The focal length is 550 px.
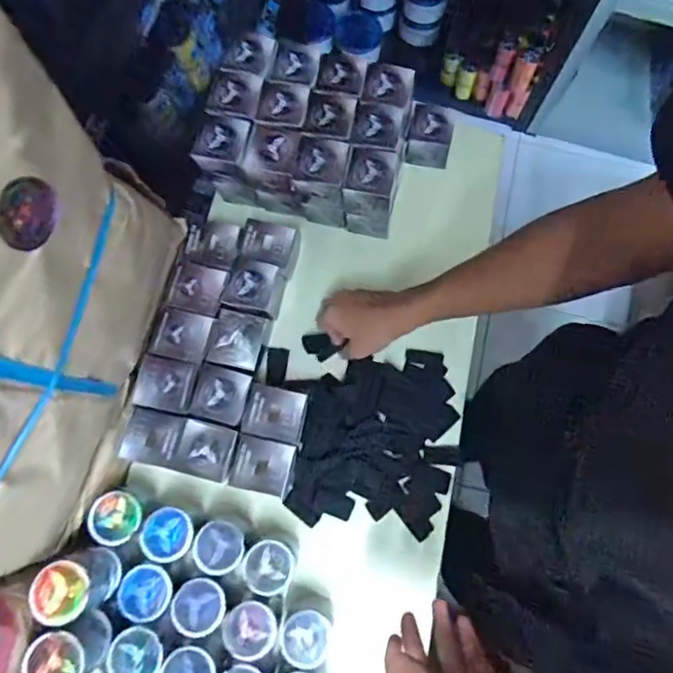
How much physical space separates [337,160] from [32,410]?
1.315ft

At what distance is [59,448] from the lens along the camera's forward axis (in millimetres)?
523

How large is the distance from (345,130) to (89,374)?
38.7 centimetres

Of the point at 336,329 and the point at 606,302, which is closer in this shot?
the point at 606,302

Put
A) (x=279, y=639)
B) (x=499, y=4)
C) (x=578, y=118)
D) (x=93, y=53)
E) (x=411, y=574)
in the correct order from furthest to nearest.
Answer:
(x=578, y=118)
(x=499, y=4)
(x=93, y=53)
(x=411, y=574)
(x=279, y=639)

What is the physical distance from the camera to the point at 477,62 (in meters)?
1.402

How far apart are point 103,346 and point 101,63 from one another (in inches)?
19.87

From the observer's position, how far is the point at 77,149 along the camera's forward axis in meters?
0.432

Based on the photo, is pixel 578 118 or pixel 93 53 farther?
pixel 578 118

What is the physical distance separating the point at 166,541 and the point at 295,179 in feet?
1.421

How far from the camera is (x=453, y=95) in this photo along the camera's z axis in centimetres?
152.9

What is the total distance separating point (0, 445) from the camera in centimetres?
44.4

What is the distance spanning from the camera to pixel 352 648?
26.90 inches

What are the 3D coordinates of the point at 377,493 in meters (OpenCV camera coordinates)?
(0.054, 0.190, 0.706)

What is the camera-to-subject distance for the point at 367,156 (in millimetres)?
642

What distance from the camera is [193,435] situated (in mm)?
662

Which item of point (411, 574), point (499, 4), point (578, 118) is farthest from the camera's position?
point (578, 118)

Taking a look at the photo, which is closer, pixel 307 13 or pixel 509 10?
pixel 509 10

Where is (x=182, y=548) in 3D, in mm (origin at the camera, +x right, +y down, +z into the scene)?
(-168, 230, 653)

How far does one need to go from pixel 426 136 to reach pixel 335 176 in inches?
6.64

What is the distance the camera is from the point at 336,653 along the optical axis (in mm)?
680

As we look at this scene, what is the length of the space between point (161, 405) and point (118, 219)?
0.842 ft

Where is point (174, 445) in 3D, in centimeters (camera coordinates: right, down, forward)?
(-18.6, 12.3, 67.3)
